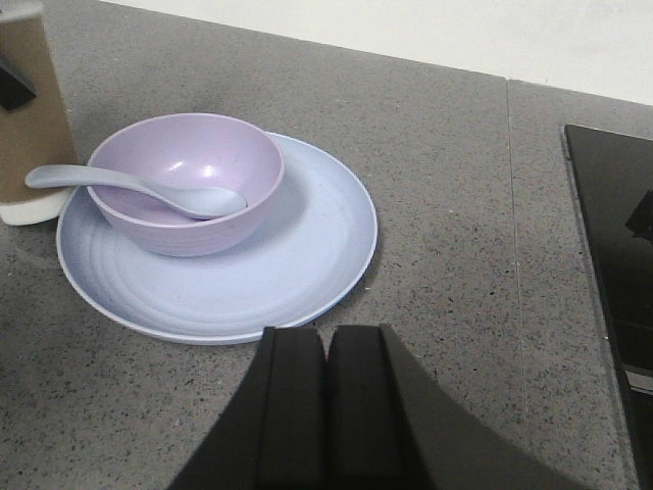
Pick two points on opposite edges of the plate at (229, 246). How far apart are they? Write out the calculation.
Real size ≈ 20.5 cm
Edge pixels: (76, 290), (372, 205)
Size in the image = √((372 - 76)² + (290 - 205)²) = 308 px
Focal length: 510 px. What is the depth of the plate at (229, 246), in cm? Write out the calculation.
Distance = focal length · real size / size in the image = 510 · 20.5 / 308 = 33.9 cm
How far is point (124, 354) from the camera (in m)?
0.303
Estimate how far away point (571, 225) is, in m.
0.431
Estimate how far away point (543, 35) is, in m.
0.595
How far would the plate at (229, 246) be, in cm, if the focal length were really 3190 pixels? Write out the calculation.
Distance = focal length · real size / size in the image = 3190 · 20.5 / 308 = 212.3 cm
